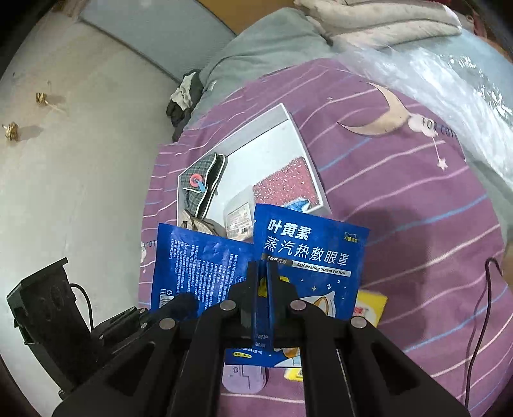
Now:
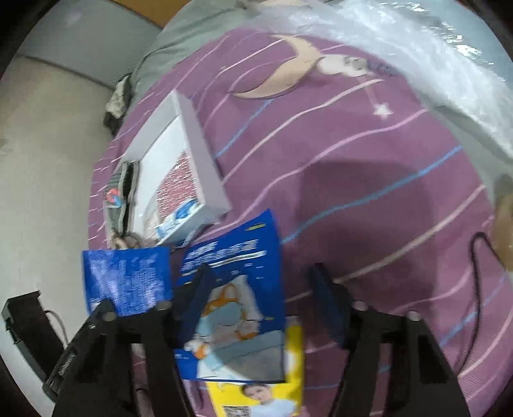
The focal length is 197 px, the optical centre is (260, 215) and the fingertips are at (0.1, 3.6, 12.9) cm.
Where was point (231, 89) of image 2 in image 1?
[341, 121]
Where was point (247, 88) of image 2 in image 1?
[354, 123]
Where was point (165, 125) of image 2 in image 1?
[264, 131]
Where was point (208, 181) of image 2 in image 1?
[320, 188]
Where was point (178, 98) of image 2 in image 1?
[287, 111]
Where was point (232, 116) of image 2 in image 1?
[338, 142]
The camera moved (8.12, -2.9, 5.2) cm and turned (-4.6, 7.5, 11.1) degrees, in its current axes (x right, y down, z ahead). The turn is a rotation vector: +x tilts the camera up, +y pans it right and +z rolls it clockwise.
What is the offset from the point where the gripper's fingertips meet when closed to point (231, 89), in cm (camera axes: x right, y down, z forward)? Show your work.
In image 1: (341, 121)
Lens distortion: too large to triangulate
Estimated depth: about 18.0 cm
Right of the camera: about -3.1 cm
Down from the camera: about -13.5 cm
Offset = (right, down, depth) - fingertips = (-3.1, -13.5, 18.0) - (0.1, 3.6, 12.9) = (-3.2, -17.1, 5.1) cm
Between the fingers? no
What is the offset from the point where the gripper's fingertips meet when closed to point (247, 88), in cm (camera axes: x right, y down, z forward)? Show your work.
In image 1: (354, 123)
Lens distortion: too large to triangulate
Estimated depth: about 17.0 cm
Right of the camera: about -1.4 cm
Down from the camera: about -12.9 cm
Offset = (right, down, depth) - fingertips = (-1.4, -12.9, 17.0) - (0.1, 3.6, 12.9) = (-1.5, -16.5, 4.1) cm
Between the fingers? no
